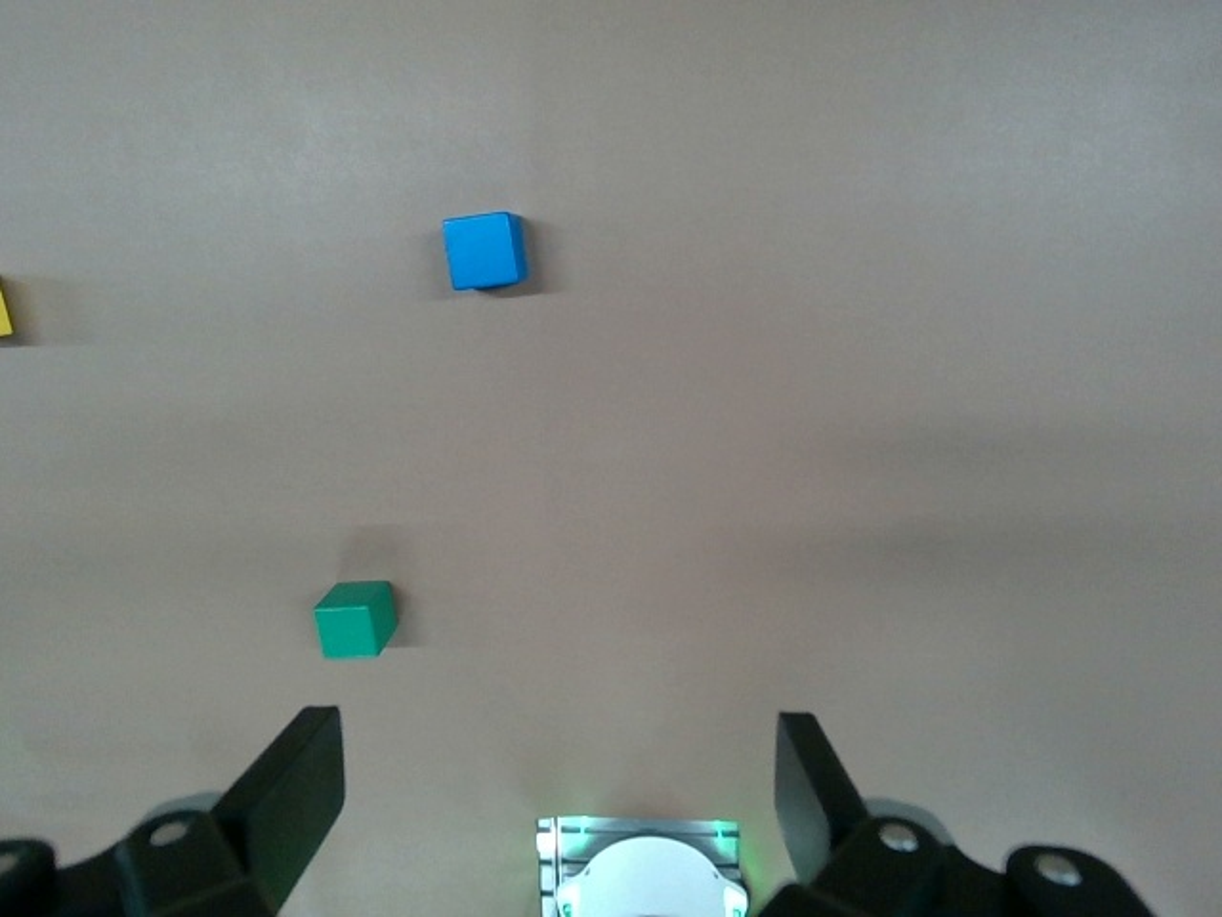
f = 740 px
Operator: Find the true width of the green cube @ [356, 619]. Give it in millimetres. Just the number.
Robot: 69
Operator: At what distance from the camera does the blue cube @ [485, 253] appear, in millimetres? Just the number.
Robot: 527
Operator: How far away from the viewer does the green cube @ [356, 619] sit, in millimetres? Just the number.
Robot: 606
